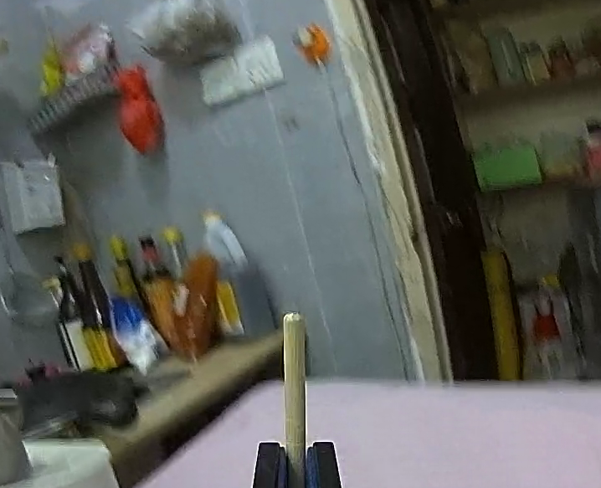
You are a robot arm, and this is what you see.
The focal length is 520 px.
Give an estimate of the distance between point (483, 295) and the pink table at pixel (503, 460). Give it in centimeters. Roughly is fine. about 141 cm
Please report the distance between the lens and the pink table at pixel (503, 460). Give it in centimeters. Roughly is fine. about 35 cm
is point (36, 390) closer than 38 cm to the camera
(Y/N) N
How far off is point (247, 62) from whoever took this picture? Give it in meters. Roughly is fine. about 0.95 m
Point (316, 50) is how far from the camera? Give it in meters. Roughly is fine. about 0.88 m
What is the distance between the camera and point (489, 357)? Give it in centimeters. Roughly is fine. about 166 cm
